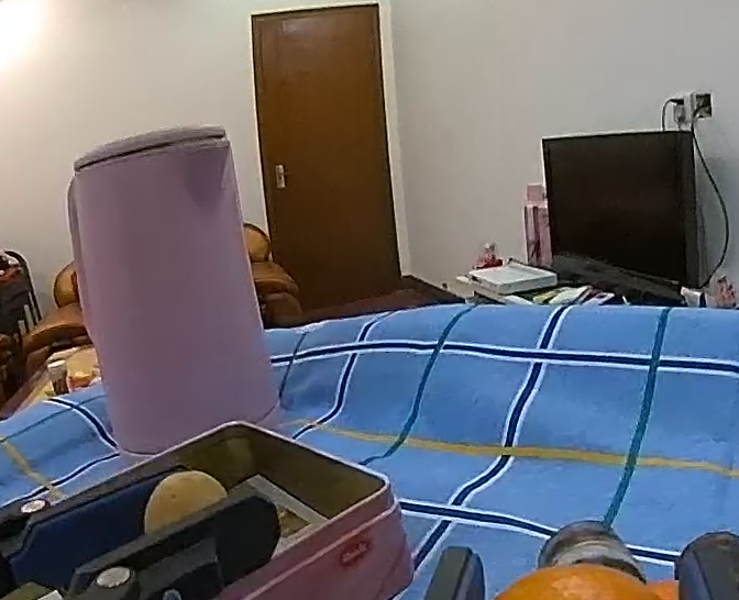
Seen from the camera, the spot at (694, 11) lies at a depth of five feet.
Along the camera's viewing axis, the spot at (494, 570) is one foot out.
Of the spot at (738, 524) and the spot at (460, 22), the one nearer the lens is the spot at (738, 524).
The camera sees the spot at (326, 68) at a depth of fifteen feet.
